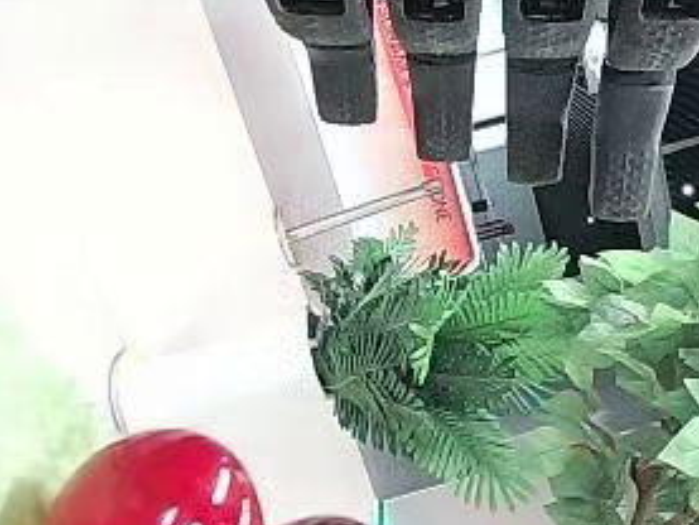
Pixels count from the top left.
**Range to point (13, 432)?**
9.4 centimetres

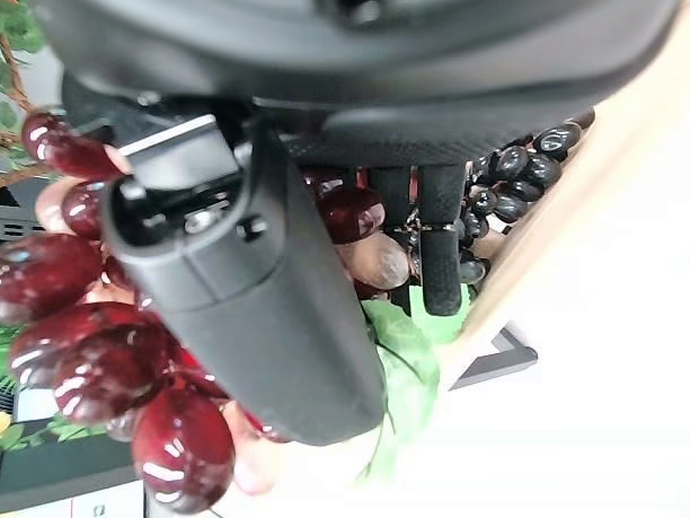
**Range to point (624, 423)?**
47.6 centimetres

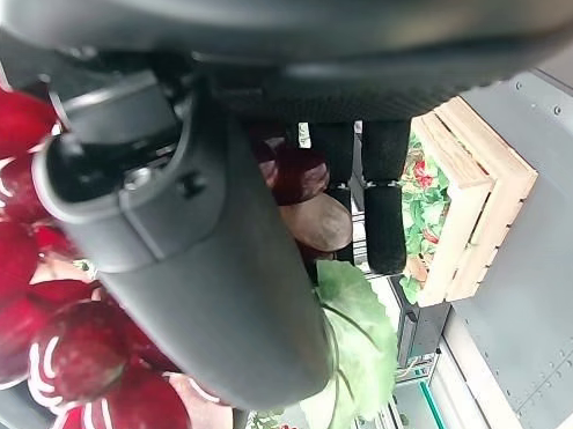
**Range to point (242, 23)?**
4.5 centimetres

